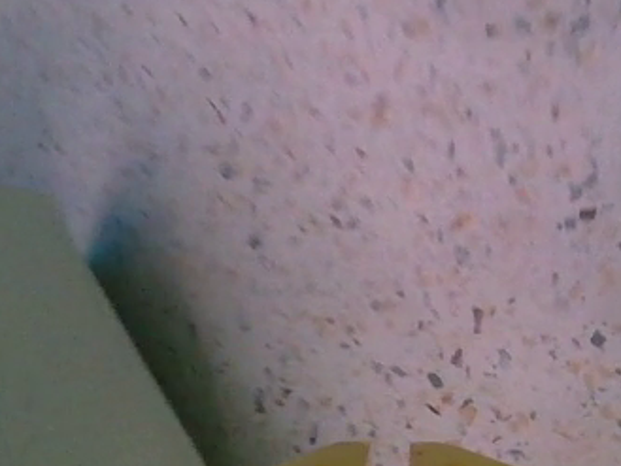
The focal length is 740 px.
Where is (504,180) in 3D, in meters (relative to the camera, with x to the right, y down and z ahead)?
(0.034, -0.009, 0.125)

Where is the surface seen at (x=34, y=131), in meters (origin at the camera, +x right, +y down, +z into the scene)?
(-0.078, -0.029, 0.217)

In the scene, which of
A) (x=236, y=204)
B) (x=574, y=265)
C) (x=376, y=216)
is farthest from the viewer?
(x=236, y=204)

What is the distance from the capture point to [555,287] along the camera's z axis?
0.396 ft

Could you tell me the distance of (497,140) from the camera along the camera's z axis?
0.12m

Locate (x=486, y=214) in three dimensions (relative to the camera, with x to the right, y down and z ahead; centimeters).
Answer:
(3.1, -0.3, 12.8)

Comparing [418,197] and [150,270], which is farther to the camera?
[150,270]

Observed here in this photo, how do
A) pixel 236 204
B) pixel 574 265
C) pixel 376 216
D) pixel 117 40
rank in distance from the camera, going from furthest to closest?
pixel 117 40, pixel 236 204, pixel 376 216, pixel 574 265

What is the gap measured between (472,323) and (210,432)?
3.12 inches

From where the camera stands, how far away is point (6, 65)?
22.3 centimetres

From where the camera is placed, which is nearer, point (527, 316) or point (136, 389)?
point (527, 316)

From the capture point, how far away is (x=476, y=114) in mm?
127

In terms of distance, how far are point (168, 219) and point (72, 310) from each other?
36 mm

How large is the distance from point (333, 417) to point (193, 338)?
0.144ft

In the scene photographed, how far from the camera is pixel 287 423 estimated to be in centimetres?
16.5

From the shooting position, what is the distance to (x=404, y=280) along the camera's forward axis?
0.460 ft

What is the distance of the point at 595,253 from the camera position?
11.6cm

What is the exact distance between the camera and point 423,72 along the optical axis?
13.3cm

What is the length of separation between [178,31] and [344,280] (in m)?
0.07

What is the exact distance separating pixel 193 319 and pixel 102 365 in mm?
32

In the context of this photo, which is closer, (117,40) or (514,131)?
(514,131)

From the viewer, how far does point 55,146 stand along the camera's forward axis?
0.21 meters

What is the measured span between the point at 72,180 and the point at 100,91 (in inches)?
1.09
